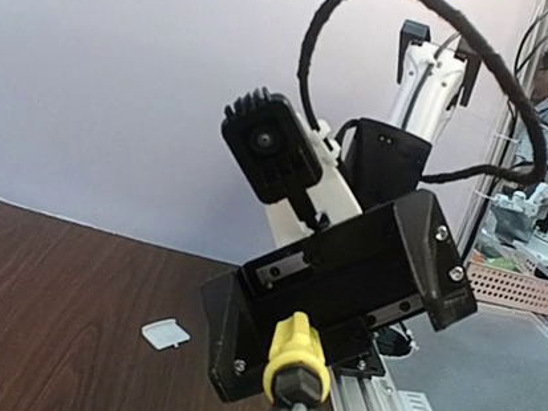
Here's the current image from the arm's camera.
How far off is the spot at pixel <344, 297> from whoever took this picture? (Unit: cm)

23 cm

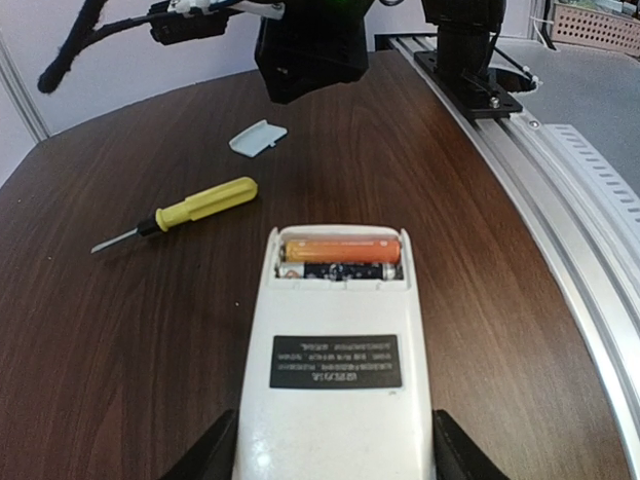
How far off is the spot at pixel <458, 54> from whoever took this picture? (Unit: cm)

33 cm

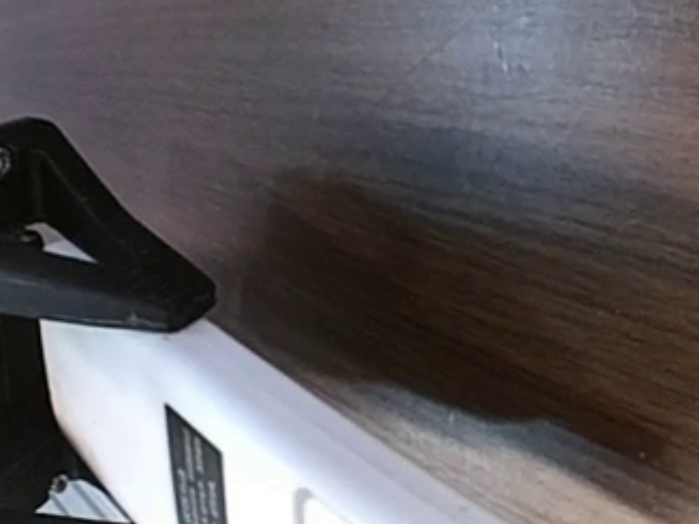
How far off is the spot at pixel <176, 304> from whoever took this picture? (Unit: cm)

12 cm

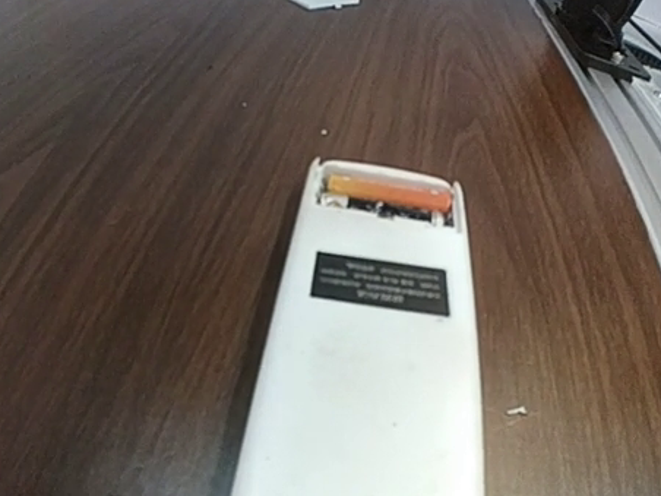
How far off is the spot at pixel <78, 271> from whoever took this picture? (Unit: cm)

14 cm

